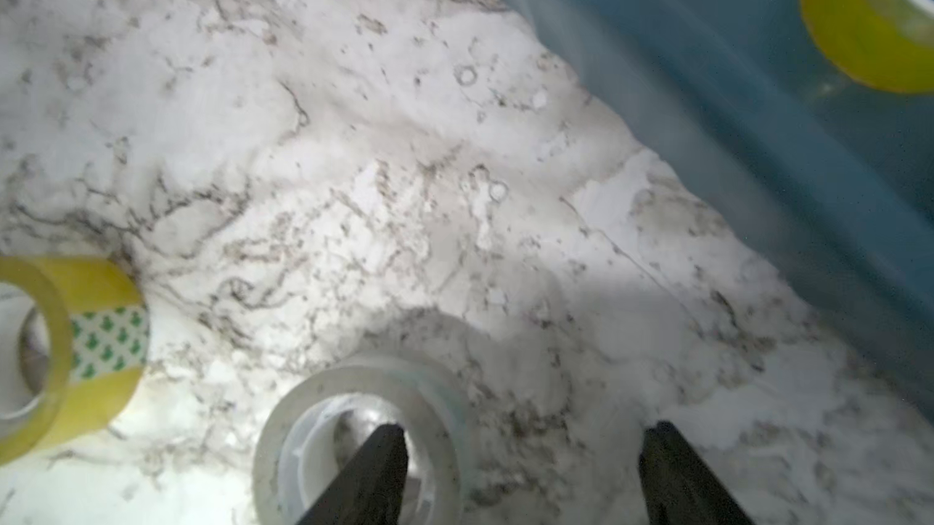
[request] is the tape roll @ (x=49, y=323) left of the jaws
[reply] Yes
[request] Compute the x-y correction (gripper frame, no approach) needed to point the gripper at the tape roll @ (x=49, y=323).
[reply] Left 119 mm, up 20 mm
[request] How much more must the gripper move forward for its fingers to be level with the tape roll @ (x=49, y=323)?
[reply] About 17 mm
